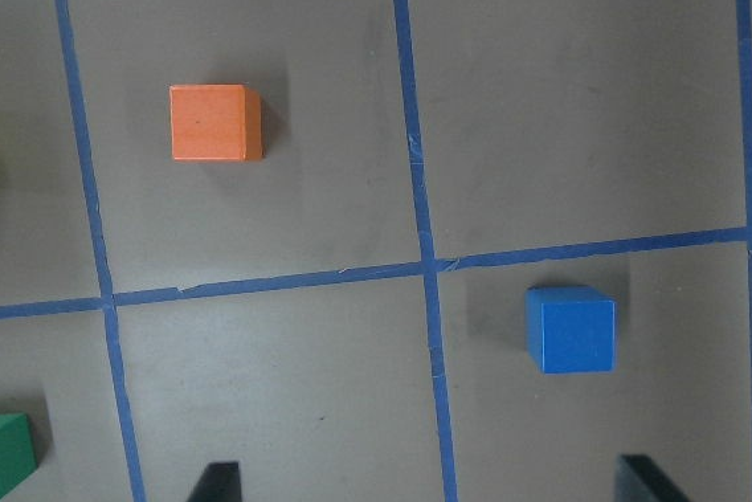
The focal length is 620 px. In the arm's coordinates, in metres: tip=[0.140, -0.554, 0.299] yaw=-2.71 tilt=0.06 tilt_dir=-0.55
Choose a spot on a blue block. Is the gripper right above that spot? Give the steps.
Blue block: at (568, 319)
Going straight down, the gripper lands at: (410, 303)
Error right in the picture ≈ 0.104 m
Error up in the picture ≈ -0.006 m
Picture right, in the arm's axes = (cos(yaw), sin(yaw)) = (cos(-2.71), sin(-2.71)) = (-0.908, -0.418)
Picture up, in the arm's axes = (-sin(yaw), cos(yaw)) = (0.418, -0.908)
Move = error right × picture right + error up × picture up = 0.104 × (-0.908, -0.418) + (-0.006) × (0.418, -0.908) = (-0.097, -0.038) m
Goal = tip + move = (0.140, -0.554) + (-0.097, -0.038) = (0.043, -0.592) m
Distance to move = √((-0.097)² + (-0.038)²) = 0.104 m
Lined up (within 0.02 m)? 0.104 ≥ 0.02, so no
